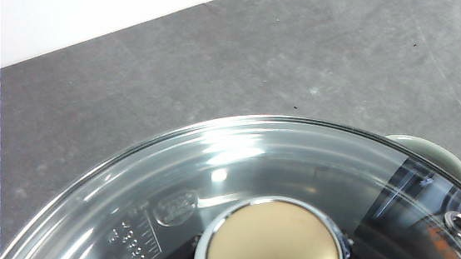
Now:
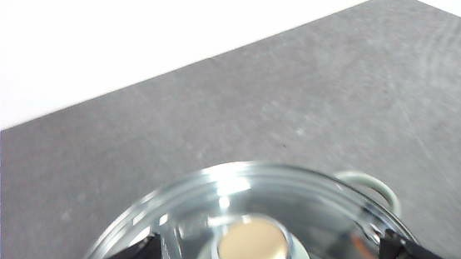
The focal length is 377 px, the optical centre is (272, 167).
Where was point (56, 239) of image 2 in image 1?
[8, 219]
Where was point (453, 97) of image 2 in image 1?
out of view
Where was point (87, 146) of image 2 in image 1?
[53, 105]
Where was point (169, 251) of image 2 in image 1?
[142, 245]
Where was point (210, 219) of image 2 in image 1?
[201, 199]
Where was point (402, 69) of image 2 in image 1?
[433, 20]
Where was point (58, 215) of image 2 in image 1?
[13, 189]
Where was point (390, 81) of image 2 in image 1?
[420, 33]
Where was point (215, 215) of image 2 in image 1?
[208, 193]
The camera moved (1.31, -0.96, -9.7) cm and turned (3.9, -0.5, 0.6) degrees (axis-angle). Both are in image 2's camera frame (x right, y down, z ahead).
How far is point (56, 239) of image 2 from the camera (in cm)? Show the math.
Match in image 1: (8, 219)
Lens distortion: small
With the camera's turn undone = (8, 219) rotated by (-3.9, 0.5, -0.6) degrees = (10, 248)
Shift in x = 10 - 56 = -46 px
Pixels from centre = 10 - 272 = -262 px
Depth = (focal length * move right - pixels from centre * move ahead) / shift = (377 * 1.31 - (-262) * (-9.7)) / (-46) = (493.87 - 2541.4) / (-46) = -2047.53 / (-46) = 44.5 cm
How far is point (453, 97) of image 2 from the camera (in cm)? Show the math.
Match in image 1: out of view, so can't triangulate
Depth by eye ≈ 62.7 cm
